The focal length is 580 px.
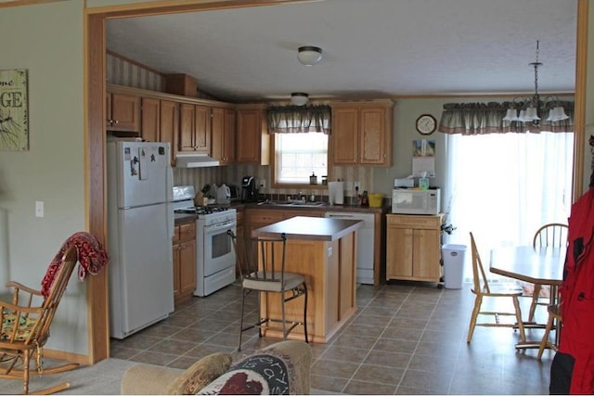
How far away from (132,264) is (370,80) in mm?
3232

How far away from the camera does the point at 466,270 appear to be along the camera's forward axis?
6969 mm

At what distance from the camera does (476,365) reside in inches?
164

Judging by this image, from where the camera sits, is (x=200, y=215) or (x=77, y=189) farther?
(x=200, y=215)

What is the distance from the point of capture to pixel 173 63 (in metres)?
5.98

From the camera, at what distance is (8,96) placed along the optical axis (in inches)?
163

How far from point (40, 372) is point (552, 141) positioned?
5743 millimetres

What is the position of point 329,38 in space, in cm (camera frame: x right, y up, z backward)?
(26, 131, -476)

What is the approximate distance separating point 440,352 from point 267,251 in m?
1.59

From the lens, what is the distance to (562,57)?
4980 millimetres

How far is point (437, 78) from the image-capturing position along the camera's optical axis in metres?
6.05

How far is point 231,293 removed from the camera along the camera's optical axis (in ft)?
20.7

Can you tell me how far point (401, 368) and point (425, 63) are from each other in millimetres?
2861

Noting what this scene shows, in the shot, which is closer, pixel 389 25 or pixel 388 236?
pixel 389 25

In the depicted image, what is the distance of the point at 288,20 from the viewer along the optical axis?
14.5 feet

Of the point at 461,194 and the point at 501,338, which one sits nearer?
the point at 501,338

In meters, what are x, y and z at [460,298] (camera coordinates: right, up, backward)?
(1.76, -1.08, -6.21)

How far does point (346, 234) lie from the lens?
4.93m

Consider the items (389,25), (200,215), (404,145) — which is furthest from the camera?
(404,145)

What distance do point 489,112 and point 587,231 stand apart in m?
4.34

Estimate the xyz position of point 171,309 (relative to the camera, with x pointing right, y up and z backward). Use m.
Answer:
(-1.16, -1.03, -5.34)

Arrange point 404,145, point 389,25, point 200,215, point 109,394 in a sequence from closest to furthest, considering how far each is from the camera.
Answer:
point 109,394 < point 389,25 < point 200,215 < point 404,145

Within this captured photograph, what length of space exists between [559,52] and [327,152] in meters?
3.39
